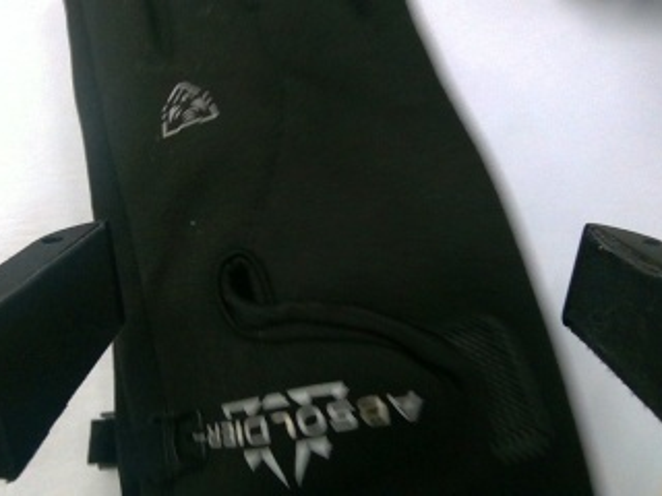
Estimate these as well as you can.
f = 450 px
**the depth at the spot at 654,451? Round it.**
approximately 12 cm

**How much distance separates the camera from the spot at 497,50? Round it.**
approximately 16 cm

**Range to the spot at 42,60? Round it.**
approximately 15 cm

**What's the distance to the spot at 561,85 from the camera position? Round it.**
approximately 15 cm

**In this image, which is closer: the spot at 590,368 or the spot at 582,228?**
the spot at 590,368

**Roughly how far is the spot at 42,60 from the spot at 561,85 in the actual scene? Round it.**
approximately 18 cm

